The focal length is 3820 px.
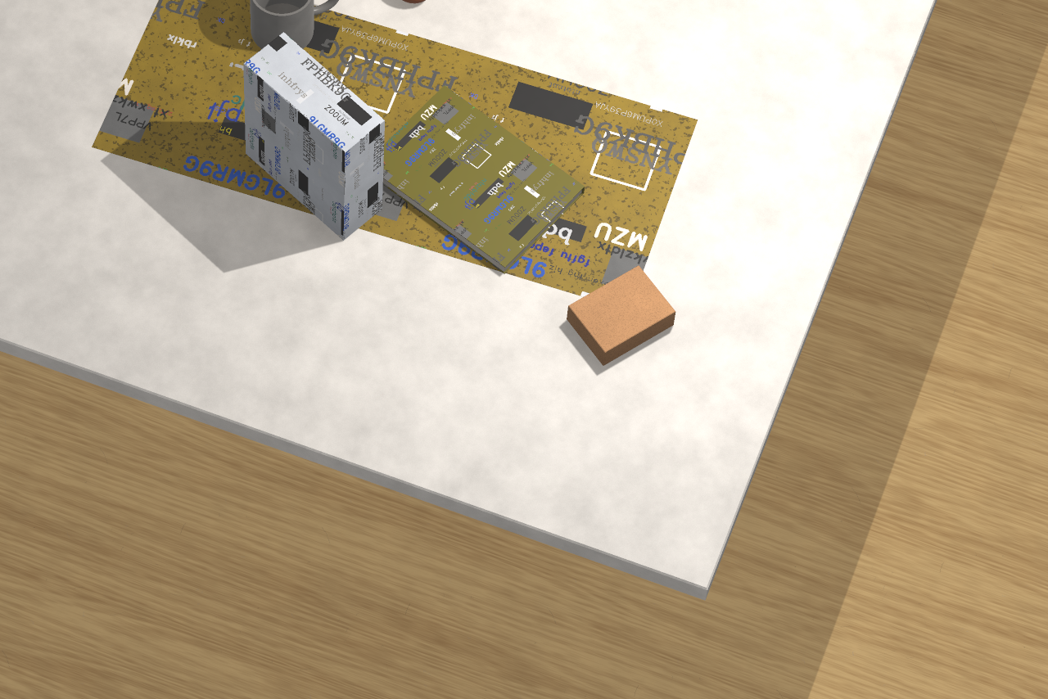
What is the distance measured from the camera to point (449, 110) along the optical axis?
4.500 meters

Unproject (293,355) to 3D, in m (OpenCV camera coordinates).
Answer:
(-0.262, 0.007, 4.345)

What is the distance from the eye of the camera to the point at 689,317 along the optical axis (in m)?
4.395

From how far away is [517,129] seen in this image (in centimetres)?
451.0

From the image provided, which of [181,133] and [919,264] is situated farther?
[919,264]

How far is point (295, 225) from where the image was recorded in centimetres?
443.0

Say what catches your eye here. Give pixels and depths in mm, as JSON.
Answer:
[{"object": "book", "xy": [476, 179], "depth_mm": 4455}]

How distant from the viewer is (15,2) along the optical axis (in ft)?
14.972

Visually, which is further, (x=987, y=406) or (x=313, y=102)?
(x=987, y=406)

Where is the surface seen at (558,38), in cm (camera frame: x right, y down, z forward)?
(4.2, -37.2, 457.6)

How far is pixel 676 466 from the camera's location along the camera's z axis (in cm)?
429.9

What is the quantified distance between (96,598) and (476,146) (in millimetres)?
949

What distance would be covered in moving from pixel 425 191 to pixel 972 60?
1353 millimetres

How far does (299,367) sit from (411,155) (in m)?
0.305

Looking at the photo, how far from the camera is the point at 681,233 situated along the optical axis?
4.451 meters

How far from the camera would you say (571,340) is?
4.373m

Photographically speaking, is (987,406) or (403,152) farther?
(987,406)

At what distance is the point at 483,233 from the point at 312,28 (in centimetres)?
34.5
